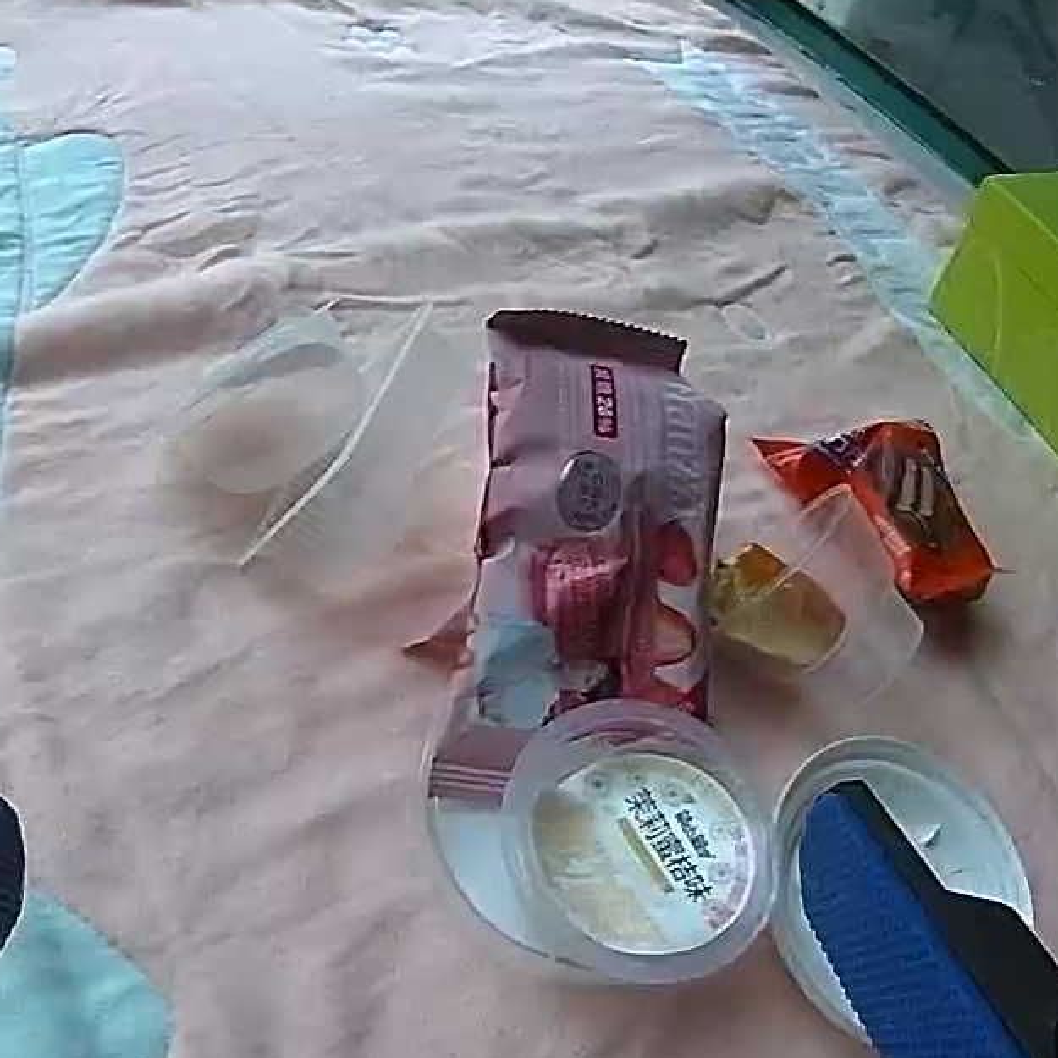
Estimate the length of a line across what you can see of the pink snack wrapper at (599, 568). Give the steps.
Actual span ≈ 6.1 cm
Edges: (477, 553), (704, 582)
Span in the image = sqrt((704 - 477)^2 + (582 - 553)^2) = 229 px
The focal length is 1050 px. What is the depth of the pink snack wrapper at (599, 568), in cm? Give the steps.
Distance = focal length * actual span / span in the image = 1050 * 6.1 / 229 = 28.0 cm
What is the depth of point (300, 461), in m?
0.31
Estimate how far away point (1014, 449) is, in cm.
43.8
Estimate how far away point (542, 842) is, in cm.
22.7
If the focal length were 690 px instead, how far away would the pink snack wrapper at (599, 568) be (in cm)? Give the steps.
Distance = focal length * actual span / span in the image = 690 * 6.1 / 229 = 18.4 cm
